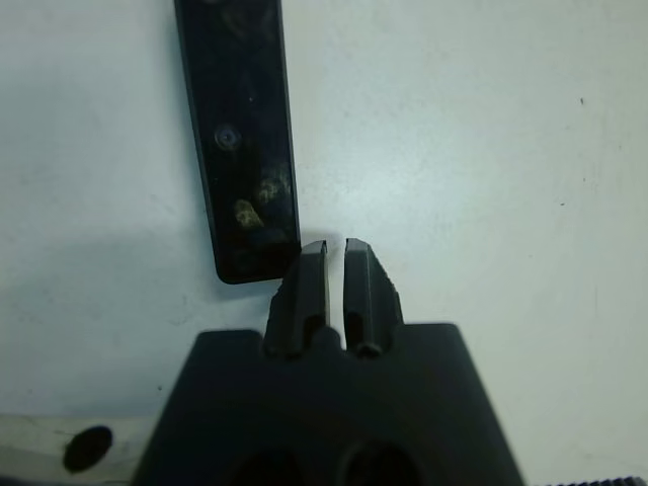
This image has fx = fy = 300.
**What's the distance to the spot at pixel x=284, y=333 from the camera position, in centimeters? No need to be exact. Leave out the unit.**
7

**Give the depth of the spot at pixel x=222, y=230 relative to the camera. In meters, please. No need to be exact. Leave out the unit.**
0.10

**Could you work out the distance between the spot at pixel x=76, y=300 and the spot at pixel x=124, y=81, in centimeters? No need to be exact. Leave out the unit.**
7

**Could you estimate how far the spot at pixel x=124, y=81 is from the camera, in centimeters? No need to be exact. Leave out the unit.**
9

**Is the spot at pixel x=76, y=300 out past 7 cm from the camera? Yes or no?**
Yes.

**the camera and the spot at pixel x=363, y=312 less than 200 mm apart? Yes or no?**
Yes.

